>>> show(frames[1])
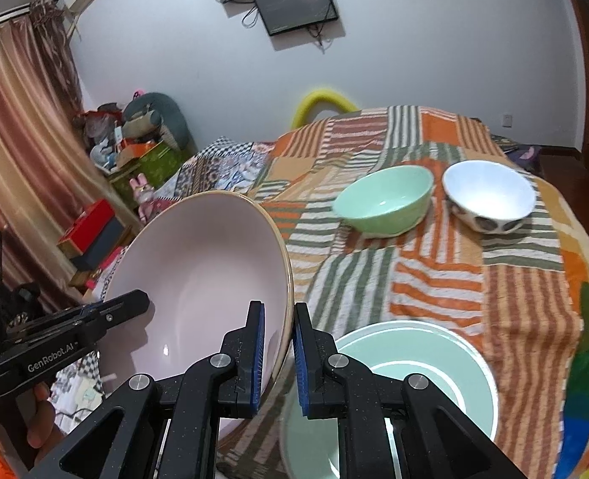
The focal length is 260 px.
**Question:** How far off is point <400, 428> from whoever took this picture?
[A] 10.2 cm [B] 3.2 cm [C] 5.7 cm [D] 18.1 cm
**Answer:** [C]

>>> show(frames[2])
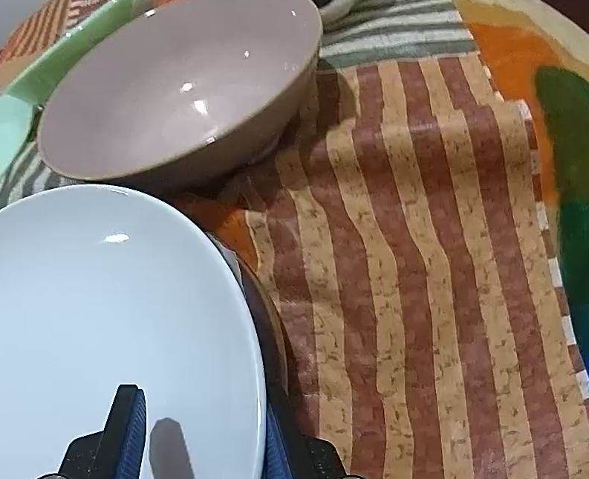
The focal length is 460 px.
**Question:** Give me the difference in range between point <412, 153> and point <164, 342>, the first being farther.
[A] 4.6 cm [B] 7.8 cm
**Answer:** [A]

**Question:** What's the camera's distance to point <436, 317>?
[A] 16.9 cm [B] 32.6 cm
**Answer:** [A]

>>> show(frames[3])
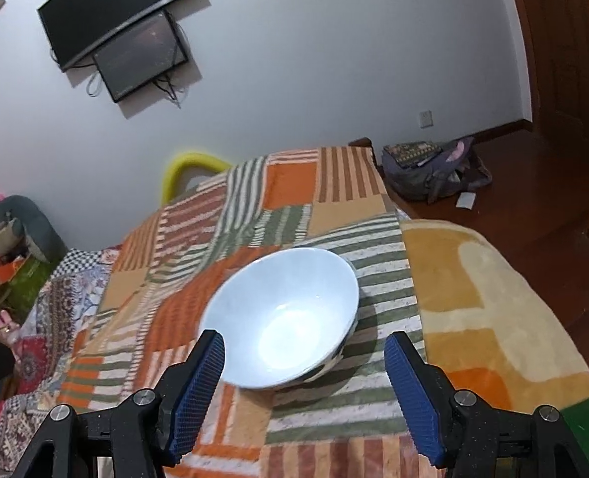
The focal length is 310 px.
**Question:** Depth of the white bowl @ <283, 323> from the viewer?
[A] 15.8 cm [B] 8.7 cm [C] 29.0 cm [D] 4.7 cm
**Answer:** [C]

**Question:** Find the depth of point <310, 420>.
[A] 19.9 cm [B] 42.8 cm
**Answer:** [A]

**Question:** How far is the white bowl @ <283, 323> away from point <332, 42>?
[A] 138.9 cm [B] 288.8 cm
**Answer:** [A]

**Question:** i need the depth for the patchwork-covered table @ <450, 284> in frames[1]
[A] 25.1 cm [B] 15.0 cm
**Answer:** [A]

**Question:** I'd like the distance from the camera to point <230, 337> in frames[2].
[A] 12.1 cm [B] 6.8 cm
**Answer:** [A]

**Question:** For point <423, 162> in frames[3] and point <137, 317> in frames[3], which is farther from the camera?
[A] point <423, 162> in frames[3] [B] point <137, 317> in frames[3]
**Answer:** [A]

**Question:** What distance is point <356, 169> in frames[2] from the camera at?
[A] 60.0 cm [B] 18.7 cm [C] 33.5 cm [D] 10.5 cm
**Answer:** [B]

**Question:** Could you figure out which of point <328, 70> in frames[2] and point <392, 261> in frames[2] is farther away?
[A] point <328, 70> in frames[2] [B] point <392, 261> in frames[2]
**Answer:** [A]

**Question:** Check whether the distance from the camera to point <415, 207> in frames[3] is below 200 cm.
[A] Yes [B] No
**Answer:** [A]

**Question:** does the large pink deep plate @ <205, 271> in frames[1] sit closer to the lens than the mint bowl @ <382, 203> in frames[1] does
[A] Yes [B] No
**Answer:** [A]

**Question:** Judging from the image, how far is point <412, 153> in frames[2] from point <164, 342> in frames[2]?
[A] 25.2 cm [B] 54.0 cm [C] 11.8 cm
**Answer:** [C]

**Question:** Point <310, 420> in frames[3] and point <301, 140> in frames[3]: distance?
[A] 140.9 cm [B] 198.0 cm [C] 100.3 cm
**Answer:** [A]

